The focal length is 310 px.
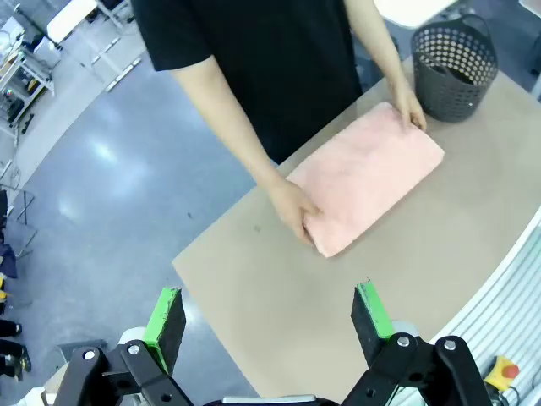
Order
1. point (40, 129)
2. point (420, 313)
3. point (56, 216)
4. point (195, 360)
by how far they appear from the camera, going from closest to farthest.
point (420, 313)
point (195, 360)
point (56, 216)
point (40, 129)

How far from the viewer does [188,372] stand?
1.590 m

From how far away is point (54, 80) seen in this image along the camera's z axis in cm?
346.9

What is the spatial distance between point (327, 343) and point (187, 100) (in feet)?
7.180

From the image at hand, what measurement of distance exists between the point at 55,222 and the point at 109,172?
766 millimetres

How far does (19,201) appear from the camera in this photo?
2.702 m

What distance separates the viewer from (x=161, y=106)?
7.804 feet

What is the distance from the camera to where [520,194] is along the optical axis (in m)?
0.618

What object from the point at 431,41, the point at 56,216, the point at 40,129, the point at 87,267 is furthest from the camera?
the point at 40,129

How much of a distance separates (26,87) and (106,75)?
6.510ft

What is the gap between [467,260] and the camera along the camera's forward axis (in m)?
0.619

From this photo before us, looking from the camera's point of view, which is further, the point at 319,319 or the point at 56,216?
the point at 56,216

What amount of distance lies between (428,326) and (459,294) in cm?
10.5

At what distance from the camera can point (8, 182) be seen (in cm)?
293.3

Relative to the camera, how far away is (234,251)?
0.800 meters

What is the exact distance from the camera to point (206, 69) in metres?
0.562

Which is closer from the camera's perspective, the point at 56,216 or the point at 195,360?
the point at 195,360

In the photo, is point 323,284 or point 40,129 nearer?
point 323,284

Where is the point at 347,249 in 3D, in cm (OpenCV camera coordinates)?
(18.6, 10.1, 71.8)

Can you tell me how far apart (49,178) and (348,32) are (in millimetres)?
3134

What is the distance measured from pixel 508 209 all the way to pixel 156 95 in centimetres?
264.8

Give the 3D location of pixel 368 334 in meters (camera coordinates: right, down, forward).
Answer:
(0.039, 0.050, 0.110)

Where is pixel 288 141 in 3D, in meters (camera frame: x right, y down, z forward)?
(0.056, -0.197, 0.900)
